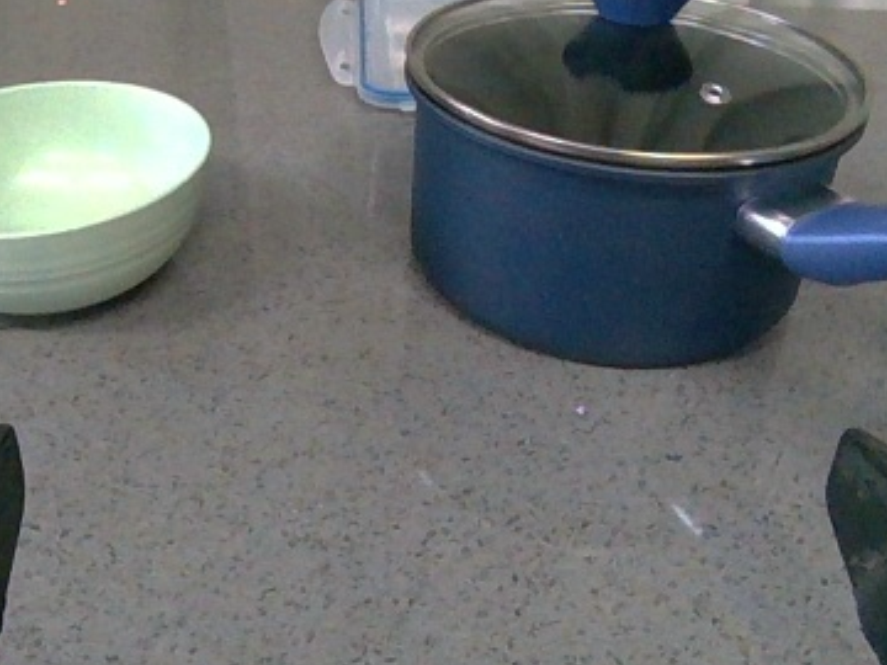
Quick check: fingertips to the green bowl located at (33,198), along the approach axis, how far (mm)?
303 mm in the pointing direction.
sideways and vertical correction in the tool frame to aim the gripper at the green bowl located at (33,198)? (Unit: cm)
Shift 13.7 cm to the left and 13.2 cm down.
